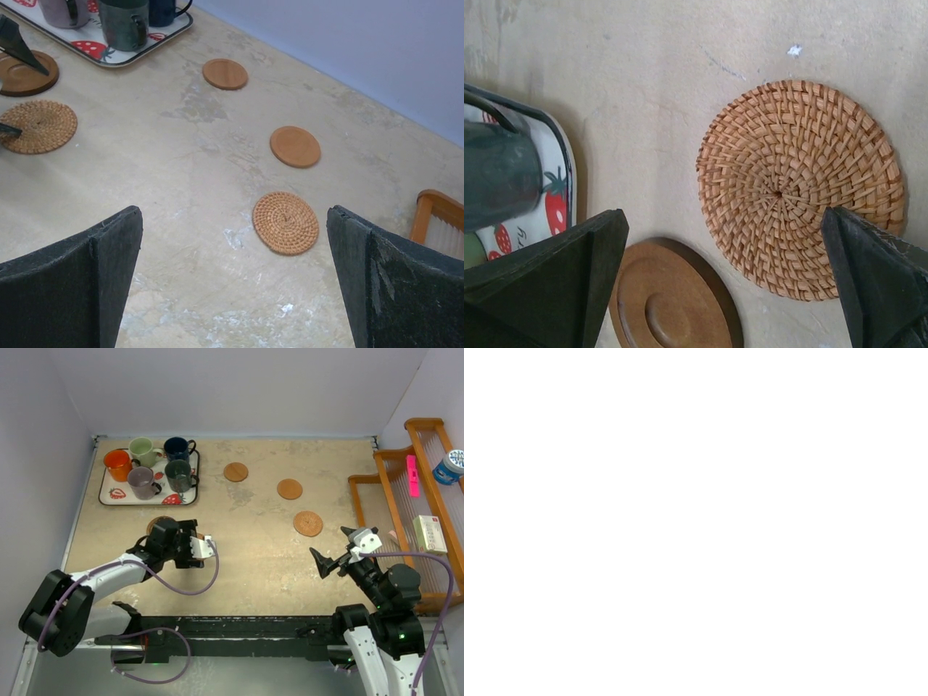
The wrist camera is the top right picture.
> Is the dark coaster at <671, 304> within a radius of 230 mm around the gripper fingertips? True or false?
true
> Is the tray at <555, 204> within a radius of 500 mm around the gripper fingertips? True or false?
true
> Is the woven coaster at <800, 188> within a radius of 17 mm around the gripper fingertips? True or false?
false
